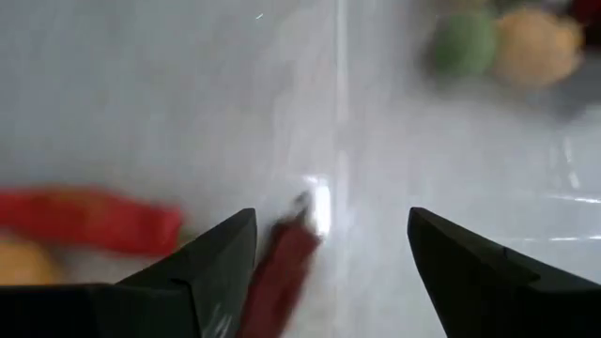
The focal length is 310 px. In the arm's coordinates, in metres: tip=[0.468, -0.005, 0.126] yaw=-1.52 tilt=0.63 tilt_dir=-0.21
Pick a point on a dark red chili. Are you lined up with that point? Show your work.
Dark red chili: pixel (281, 272)
Going straight down, the gripper lands at: (296, 234)
Gap right in the image ~ -0.009 m
Gap up in the image ~ -0.023 m
Image right, in the arm's axes = (cos(yaw), sin(yaw)) = (cos(-1.52), sin(-1.52)) = (0.051, -0.999)
Image up, in the arm's axes = (-sin(yaw), cos(yaw)) = (0.999, 0.051)
Move = gap right * image right + gap up * image up = -0.009 * (0.051, -0.999) + (-0.023) * (0.999, 0.051) = (-0.023, 0.008) m
Goal = tip + move = (0.468, -0.005) + (-0.023, 0.008) = (0.445, 0.003) m
Length of the move = sqrt((-0.023)**2 + 0.008**2) = 0.024 m
Lined up (within 0.02 m)? 0.024 >= 0.02, so no
